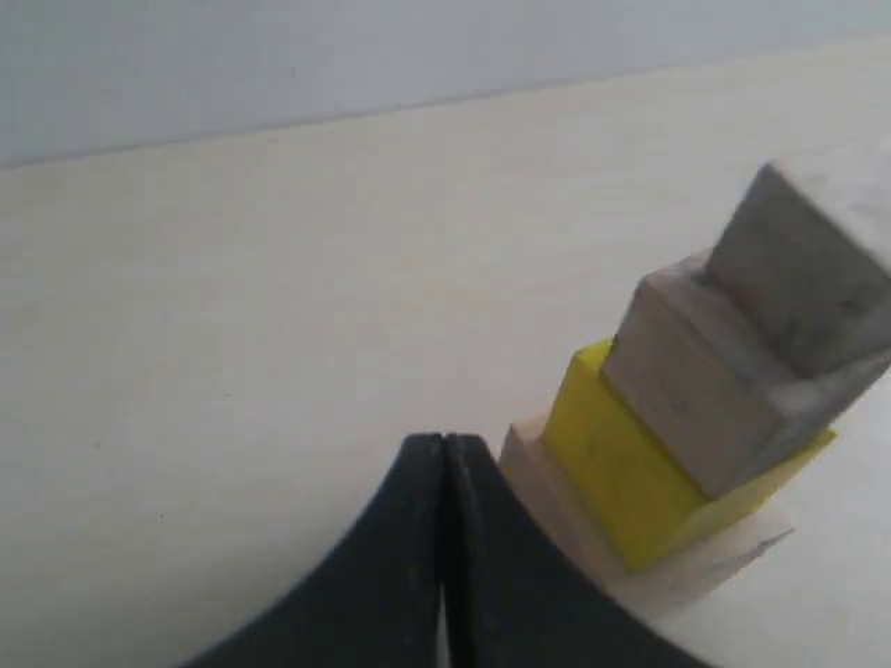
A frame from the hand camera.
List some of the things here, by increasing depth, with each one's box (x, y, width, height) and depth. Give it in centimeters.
- wooden block: [707, 136, 184, 240], 15.9 cm
- wooden block: [603, 256, 288, 242], 18.5 cm
- yellow block: [543, 341, 292, 228], 22.0 cm
- wooden block: [500, 415, 294, 206], 27.3 cm

